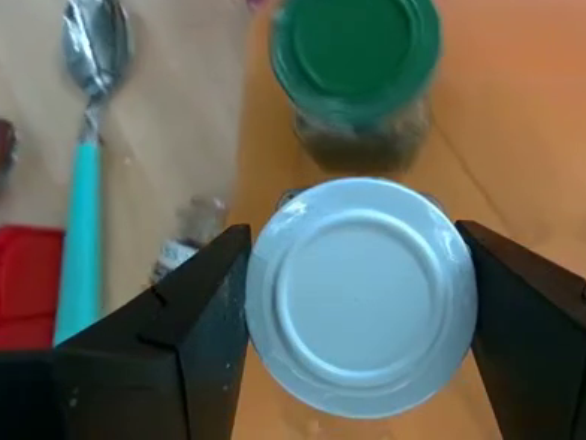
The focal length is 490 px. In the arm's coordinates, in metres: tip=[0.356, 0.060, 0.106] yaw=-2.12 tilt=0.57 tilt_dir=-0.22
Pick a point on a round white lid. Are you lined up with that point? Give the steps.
Round white lid: pixel (361, 294)
Going straight down, the gripper lands at: (364, 250)
Gap right in the picture: about 0.001 m
Gap up in the picture: about -0.008 m
Picture right, in the arm's axes = (cos(yaw), sin(yaw)) = (cos(-2.12), sin(-2.12)) = (-0.522, -0.853)
Picture up, in the arm's axes = (-sin(yaw), cos(yaw)) = (0.853, -0.522)
Move = gap right * picture right + gap up * picture up = 0.001 * (-0.522, -0.853) + (-0.008) * (0.853, -0.522) = (-0.007, 0.003) m
New position = tip + move = (0.356, 0.060) + (-0.007, 0.003) = (0.349, 0.063) m
Length of the move = sqrt((-0.007)^2 + 0.003^2) = 0.008 m
Lined up (within 0.02 m)? 0.008 < 0.02, so yes
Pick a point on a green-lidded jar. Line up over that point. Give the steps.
Green-lidded jar: pixel (356, 51)
Going straight down, the gripper lands at: (364, 250)
Gap right in the picture: about -0.001 m
Gap up in the picture: about 0.050 m
Picture right, in the arm's axes = (cos(yaw), sin(yaw)) = (cos(-2.12), sin(-2.12)) = (-0.522, -0.853)
Picture up, in the arm's axes = (-sin(yaw), cos(yaw)) = (0.853, -0.522)
Move = gap right * picture right + gap up * picture up = -0.001 * (-0.522, -0.853) + 0.050 * (0.853, -0.522) = (0.043, -0.025) m
New position = tip + move = (0.356, 0.060) + (0.043, -0.025) = (0.399, 0.035) m
Length of the move = sqrt(0.043^2 + (-0.025)^2) = 0.050 m
Lined up already (within 0.02 m)? 0.050 >= 0.02, so no
